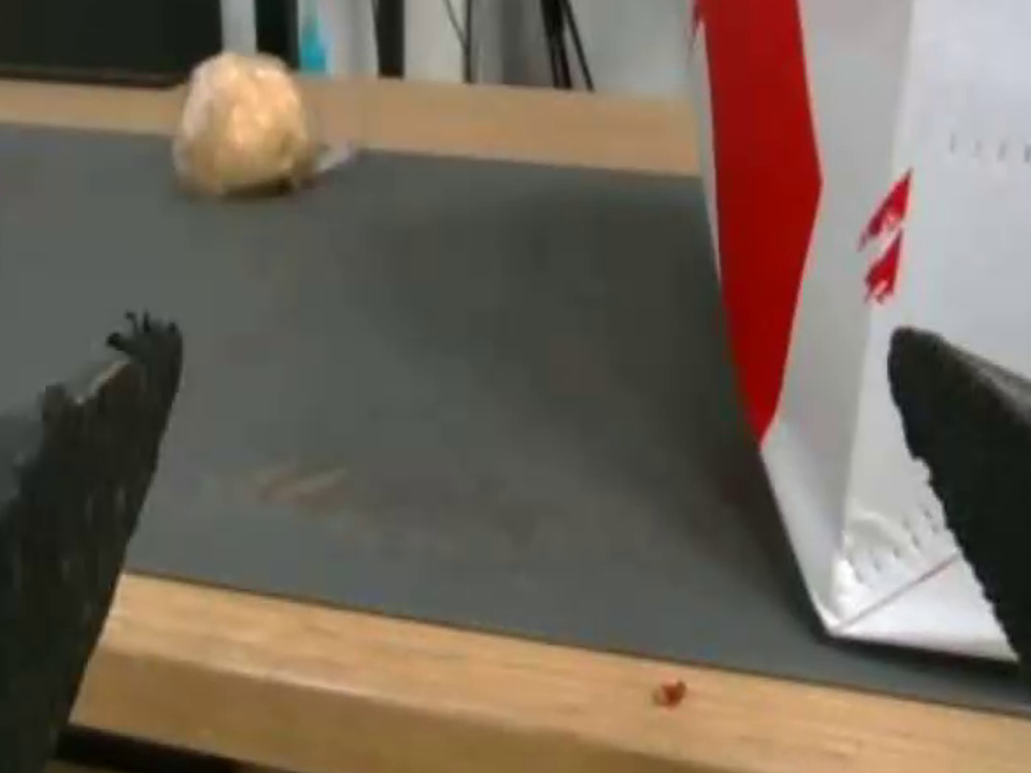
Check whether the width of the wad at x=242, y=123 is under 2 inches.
No.

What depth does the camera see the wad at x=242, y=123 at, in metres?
Somewhere near 0.493 metres.

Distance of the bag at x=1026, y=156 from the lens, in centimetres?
Around 19.3 centimetres.

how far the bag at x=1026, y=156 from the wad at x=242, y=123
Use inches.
The distance is about 15.8 inches.

